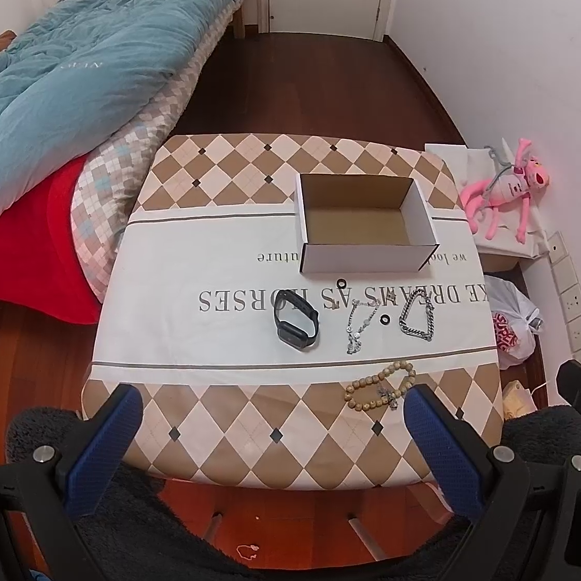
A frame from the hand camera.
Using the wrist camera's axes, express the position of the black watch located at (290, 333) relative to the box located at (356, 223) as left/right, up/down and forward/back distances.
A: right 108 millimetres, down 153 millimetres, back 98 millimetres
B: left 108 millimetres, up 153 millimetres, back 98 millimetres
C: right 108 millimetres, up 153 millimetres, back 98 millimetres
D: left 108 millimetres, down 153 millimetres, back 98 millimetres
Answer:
D
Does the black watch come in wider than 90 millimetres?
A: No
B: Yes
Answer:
A
